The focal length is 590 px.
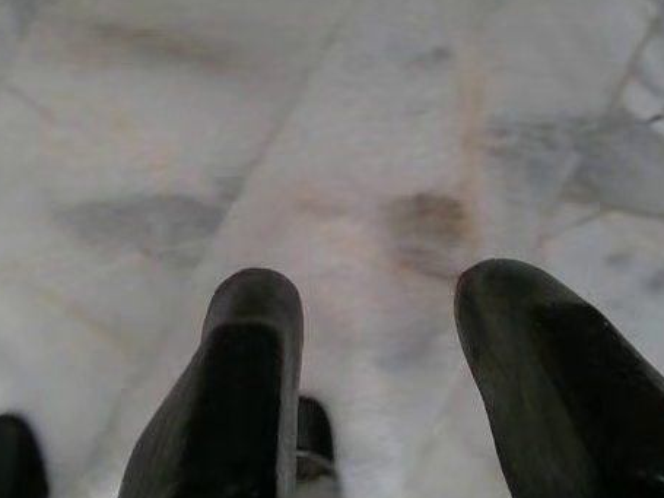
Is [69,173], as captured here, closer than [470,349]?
No

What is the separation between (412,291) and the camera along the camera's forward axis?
0.652 m

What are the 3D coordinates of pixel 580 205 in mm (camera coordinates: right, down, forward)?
(274, -48, 664)

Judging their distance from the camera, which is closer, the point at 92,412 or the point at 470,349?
the point at 470,349

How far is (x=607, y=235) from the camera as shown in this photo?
66.1 centimetres

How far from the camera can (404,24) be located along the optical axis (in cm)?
68.3

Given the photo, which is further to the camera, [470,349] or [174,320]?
[174,320]

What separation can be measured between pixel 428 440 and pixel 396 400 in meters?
0.053

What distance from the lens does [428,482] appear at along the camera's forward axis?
0.626 metres

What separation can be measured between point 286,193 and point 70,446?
36.7cm

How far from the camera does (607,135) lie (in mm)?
674

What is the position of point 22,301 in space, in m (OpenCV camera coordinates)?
(-0.349, 0.059, 0.650)

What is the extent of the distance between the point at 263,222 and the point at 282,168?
6.4 cm

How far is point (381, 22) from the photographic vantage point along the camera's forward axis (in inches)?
26.89

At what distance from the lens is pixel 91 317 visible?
64.7 cm

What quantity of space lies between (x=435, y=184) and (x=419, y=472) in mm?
313

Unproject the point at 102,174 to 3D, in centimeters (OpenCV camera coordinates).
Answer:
(-26.1, -8.5, 66.4)

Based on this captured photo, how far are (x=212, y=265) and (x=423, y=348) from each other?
0.821 feet

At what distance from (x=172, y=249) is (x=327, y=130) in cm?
21.9

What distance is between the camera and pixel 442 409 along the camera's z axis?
63.5cm

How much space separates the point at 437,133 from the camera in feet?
2.200
